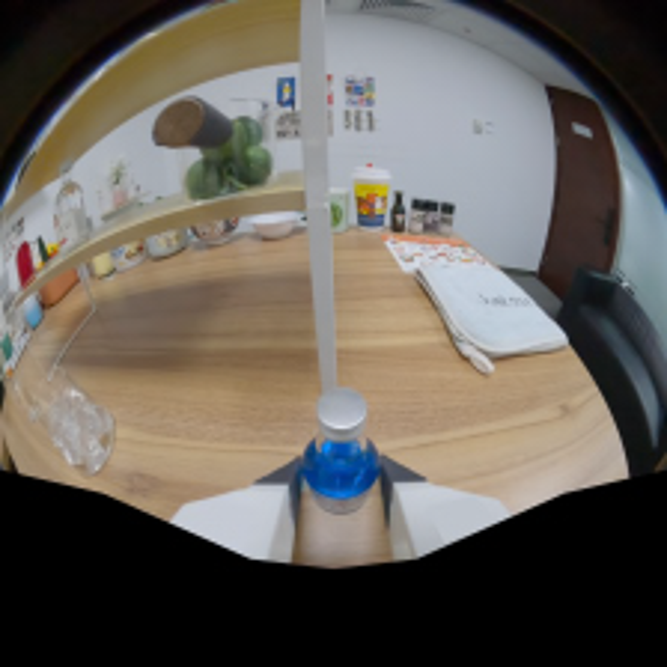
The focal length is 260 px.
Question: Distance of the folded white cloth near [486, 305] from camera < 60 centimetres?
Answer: yes

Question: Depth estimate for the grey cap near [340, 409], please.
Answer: about 8.5 centimetres

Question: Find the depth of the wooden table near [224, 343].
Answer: about 26.8 centimetres

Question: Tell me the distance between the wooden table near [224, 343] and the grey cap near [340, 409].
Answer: about 22.1 centimetres

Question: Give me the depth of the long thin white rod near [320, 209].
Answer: about 11.3 centimetres

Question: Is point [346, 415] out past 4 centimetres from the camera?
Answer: yes

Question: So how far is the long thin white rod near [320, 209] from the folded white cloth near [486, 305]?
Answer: about 26.5 centimetres

